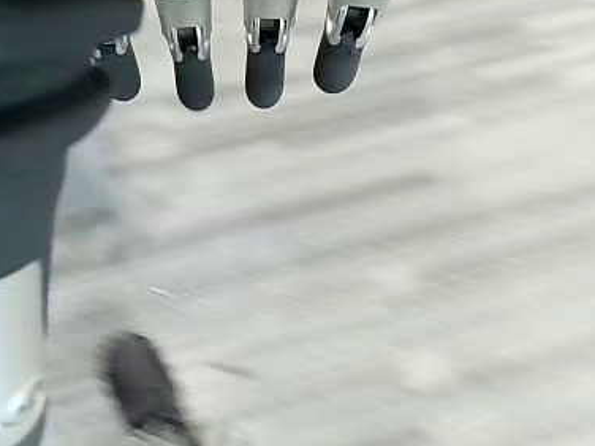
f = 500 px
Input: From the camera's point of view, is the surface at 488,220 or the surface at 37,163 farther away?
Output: The surface at 488,220.
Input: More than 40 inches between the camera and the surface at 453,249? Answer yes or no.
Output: No.
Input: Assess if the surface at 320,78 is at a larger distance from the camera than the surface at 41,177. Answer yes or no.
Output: Yes.
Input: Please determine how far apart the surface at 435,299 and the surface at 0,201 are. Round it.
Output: Roughly 22 inches.
